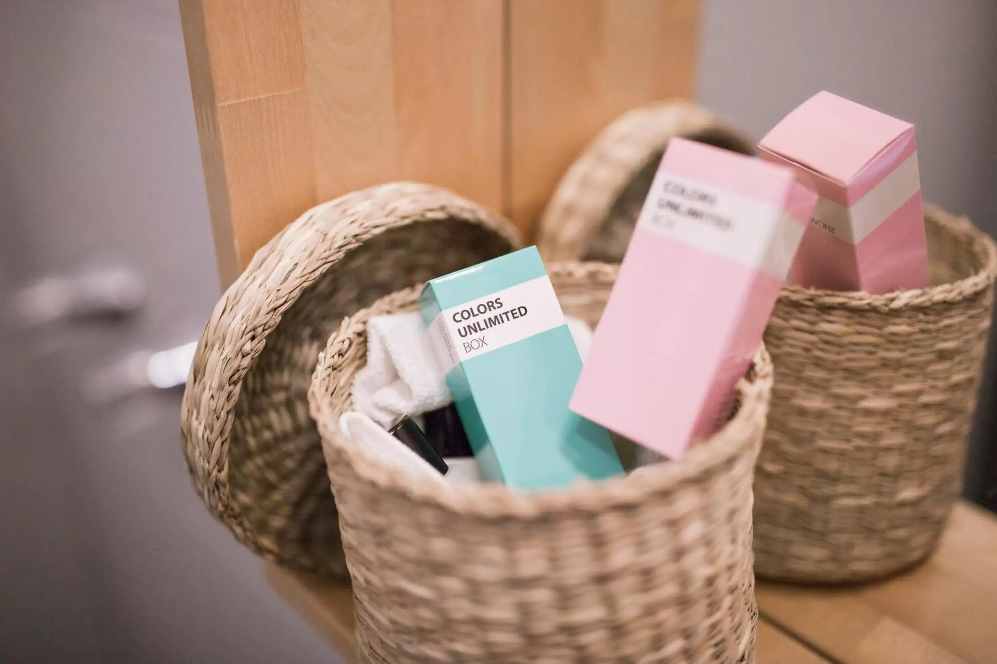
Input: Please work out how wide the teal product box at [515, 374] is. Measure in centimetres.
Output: 6.0
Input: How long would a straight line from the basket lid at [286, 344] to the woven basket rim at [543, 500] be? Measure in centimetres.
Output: 20.1
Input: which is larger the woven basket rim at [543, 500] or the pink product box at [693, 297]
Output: woven basket rim
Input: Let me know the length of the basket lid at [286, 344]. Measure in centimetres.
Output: 19.3
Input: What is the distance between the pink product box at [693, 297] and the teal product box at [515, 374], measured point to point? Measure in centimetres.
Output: 10.0
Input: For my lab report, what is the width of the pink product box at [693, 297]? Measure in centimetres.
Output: 6.1
